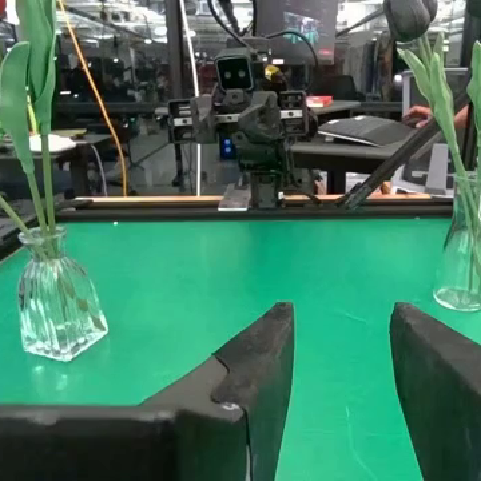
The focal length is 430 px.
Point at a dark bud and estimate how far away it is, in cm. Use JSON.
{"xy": [413, 20], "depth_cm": 37.9}
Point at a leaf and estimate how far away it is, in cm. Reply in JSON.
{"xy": [15, 64], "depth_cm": 26.1}
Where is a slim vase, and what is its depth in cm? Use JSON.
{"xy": [63, 319], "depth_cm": 38.9}
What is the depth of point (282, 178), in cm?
76.8
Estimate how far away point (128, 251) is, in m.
0.66
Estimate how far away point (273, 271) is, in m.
0.60
